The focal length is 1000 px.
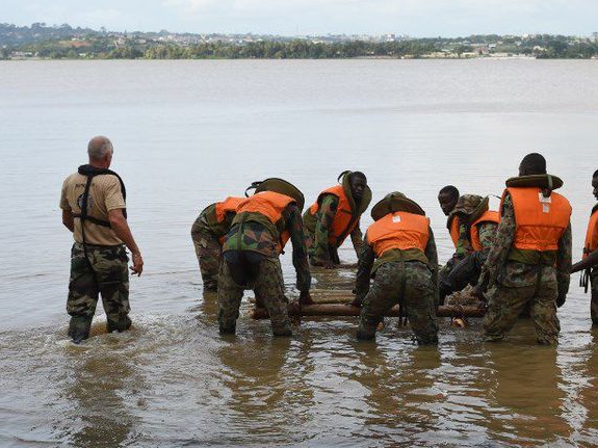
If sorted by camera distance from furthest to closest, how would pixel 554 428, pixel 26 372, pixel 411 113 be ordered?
pixel 411 113 > pixel 26 372 > pixel 554 428

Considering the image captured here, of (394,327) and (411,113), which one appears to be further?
(411,113)

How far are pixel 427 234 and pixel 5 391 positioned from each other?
387 centimetres

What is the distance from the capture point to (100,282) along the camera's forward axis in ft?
29.7

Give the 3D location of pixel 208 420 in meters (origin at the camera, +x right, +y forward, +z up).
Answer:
(-0.68, 7.54, -1.47)

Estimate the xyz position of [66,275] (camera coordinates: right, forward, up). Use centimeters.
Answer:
(-307, 1333, -69)

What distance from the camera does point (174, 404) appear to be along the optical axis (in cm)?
791

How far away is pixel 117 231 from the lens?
28.6ft

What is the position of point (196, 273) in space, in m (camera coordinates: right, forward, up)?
(-1.37, 13.35, -0.66)

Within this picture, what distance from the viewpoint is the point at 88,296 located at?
9090 mm

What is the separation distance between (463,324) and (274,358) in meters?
2.11

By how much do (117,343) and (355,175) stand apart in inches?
136

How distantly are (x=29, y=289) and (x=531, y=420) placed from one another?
7174 millimetres

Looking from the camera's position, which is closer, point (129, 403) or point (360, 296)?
point (129, 403)

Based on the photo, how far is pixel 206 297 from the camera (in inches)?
469

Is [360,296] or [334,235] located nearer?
[360,296]

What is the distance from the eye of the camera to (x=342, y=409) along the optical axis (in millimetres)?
7756

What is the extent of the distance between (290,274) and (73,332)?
174 inches

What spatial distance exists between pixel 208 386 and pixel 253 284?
1303mm

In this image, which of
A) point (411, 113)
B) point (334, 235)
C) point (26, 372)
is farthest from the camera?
point (411, 113)

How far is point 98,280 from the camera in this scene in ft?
29.7

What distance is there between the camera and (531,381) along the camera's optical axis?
27.4 ft

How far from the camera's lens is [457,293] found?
1053cm
